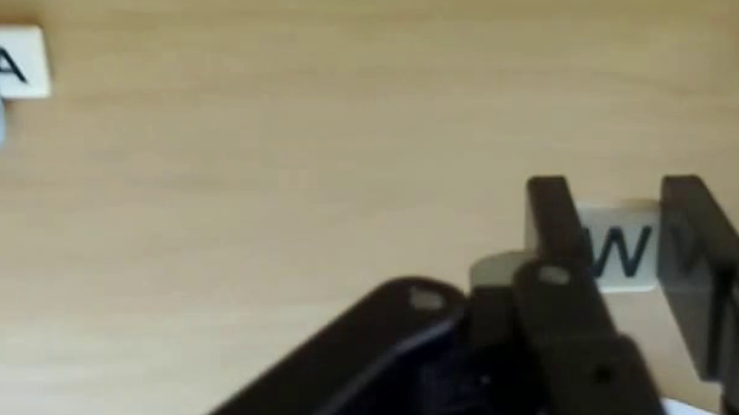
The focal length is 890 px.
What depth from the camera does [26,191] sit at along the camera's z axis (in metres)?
0.263

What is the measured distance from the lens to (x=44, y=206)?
26.6cm

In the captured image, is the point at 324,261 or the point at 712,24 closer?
the point at 712,24

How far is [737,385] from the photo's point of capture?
0.422 ft

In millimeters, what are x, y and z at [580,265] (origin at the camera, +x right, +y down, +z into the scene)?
(31, 9, 129)

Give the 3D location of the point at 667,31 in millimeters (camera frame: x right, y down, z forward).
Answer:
(86, -51, 247)

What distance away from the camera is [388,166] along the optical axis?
267 mm

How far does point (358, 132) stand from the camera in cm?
25.9

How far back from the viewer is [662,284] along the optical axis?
0.164 metres

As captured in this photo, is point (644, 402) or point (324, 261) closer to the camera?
point (644, 402)

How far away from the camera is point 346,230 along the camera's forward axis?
10.99 inches

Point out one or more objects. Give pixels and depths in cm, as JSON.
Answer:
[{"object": "tile", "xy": [21, 68], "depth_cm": 23.6}]

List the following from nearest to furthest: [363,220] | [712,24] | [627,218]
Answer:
[627,218], [712,24], [363,220]

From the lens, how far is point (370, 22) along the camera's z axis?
23.9 centimetres

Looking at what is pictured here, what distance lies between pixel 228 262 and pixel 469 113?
88mm

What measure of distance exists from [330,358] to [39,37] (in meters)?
0.158

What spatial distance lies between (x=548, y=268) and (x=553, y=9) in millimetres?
132

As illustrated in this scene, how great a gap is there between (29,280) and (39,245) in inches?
0.53
